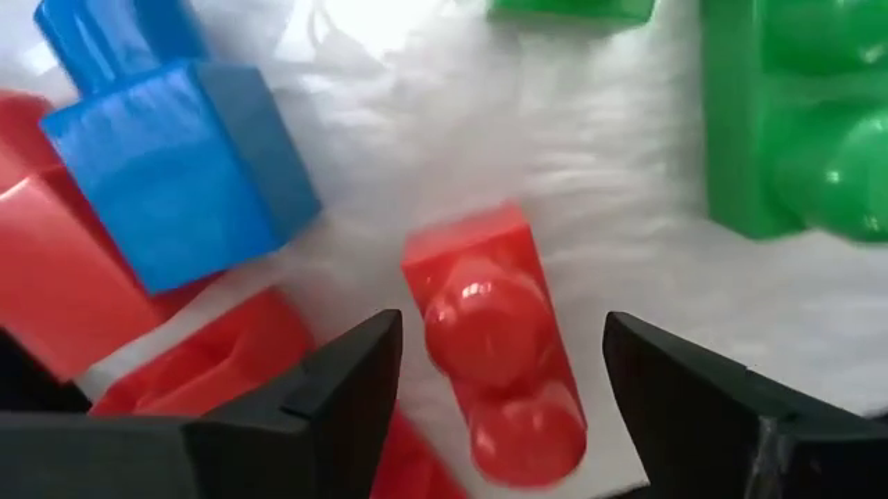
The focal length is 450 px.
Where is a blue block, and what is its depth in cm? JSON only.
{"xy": [174, 146], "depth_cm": 8.2}
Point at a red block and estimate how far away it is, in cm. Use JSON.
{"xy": [473, 269], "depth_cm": 9.7}
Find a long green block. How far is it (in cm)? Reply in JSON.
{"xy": [794, 50], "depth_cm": 8.2}
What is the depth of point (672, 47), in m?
0.106
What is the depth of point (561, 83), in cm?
10.9
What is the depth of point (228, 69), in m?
0.091
